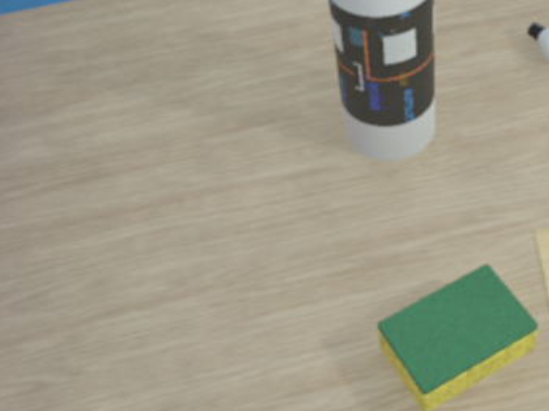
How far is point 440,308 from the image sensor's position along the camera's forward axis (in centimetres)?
55.5

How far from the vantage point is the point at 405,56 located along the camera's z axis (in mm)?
596

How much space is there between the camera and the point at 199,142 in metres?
0.726

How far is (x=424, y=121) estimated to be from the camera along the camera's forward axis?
660mm

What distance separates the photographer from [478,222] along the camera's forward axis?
0.630 m

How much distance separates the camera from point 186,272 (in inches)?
25.36

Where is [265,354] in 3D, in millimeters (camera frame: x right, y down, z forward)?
(-5, 102, 591)

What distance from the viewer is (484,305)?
0.551 metres

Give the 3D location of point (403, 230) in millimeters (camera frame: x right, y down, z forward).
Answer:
(98, 19, 636)

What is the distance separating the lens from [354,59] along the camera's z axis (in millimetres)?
606

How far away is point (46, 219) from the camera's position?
27.45 inches
